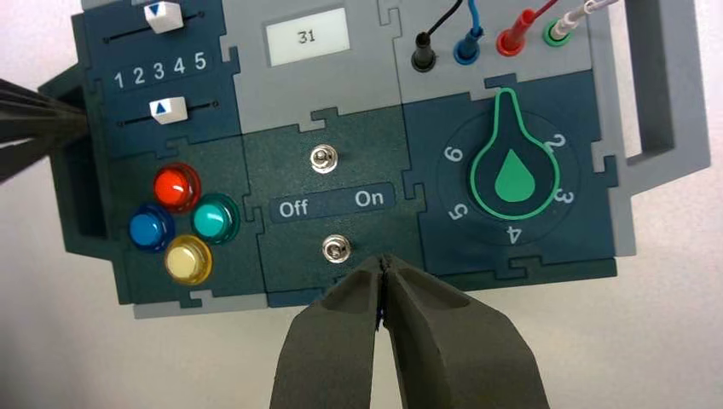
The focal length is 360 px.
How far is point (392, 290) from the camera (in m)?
0.12
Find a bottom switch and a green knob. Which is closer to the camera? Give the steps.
Bottom switch: at (336, 250), depth: about 21.4 cm
Green knob: at (513, 165), depth: about 17.6 cm
Depths: 17.6 < 21.4
Closer: green knob
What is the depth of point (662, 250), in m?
0.26
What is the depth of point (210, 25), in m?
0.22
